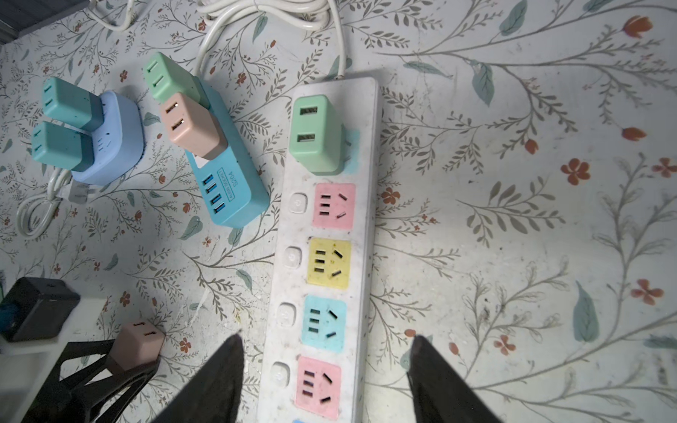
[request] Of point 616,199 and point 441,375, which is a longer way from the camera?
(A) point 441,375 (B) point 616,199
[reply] (B)
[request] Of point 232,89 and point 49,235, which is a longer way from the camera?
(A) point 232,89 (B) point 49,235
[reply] (B)
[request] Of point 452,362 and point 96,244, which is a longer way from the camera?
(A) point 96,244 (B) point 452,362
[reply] (A)
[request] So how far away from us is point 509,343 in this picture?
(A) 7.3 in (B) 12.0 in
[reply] (A)
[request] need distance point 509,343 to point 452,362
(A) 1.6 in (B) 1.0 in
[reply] (A)
